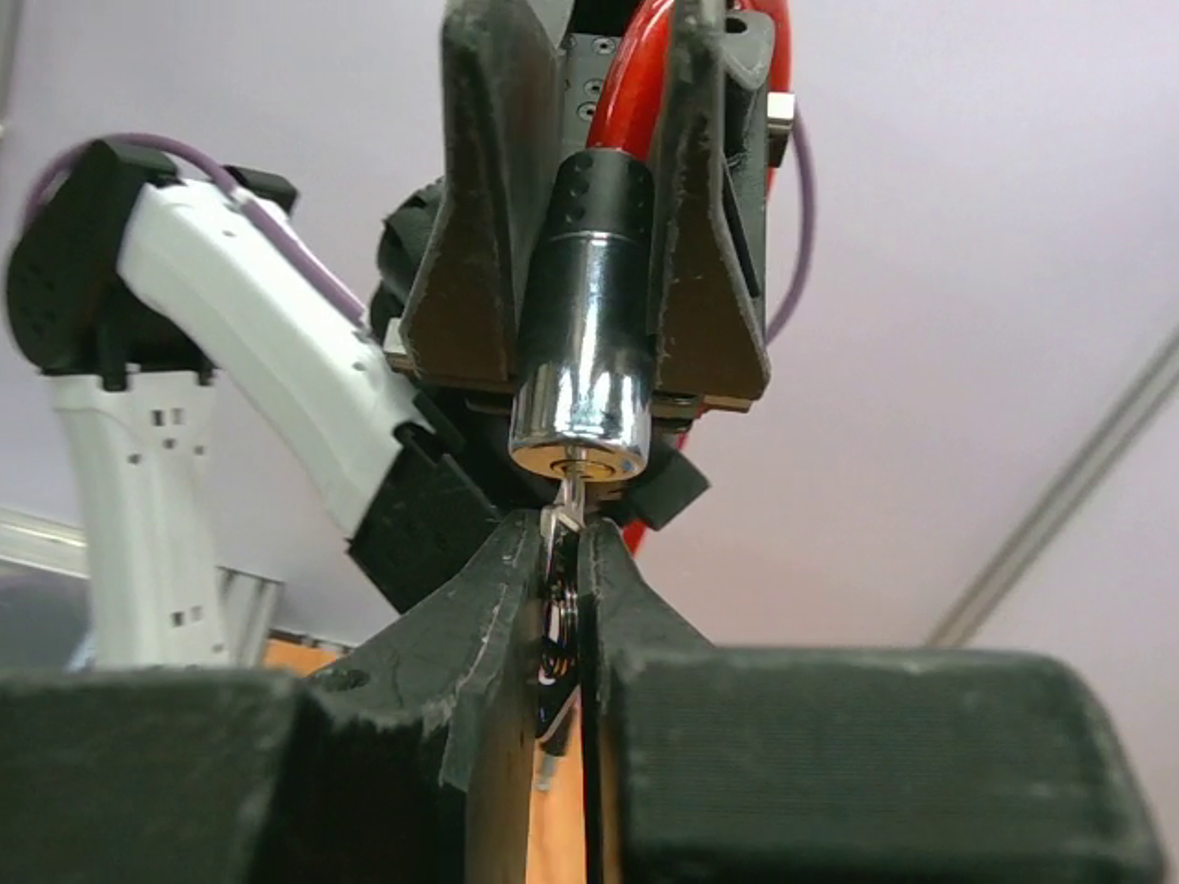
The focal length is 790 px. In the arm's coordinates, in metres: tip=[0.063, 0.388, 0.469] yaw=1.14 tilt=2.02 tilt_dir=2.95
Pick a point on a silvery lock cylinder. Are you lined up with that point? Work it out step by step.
Silvery lock cylinder: pixel (587, 358)
Going straight down, the gripper lands at: (561, 532)
Gap right in the picture ≈ -0.011 m, ignoring height (the point only appears right of the landing spot because of the viewpoint)
Gap up in the picture ≈ -0.009 m, ignoring height (the point only appears above the landing spot because of the viewpoint)
Picture right, in the arm's axes = (cos(yaw), sin(yaw)) = (cos(1.14), sin(1.14)) = (0.418, 0.909)
Picture up, in the arm's axes = (-sin(yaw), cos(yaw)) = (-0.909, 0.418)
Move = gap right * picture right + gap up * picture up = -0.011 * (0.418, 0.909) + (-0.009) * (-0.909, 0.418) = (0.004, -0.014) m
Goal = tip + move = (0.063, 0.388) + (0.004, -0.014) = (0.067, 0.374) m
Distance to move = sqrt(0.004^2 + (-0.014)^2) = 0.015 m
Lined up (within 0.02 m)? 0.015 < 0.02, so yes
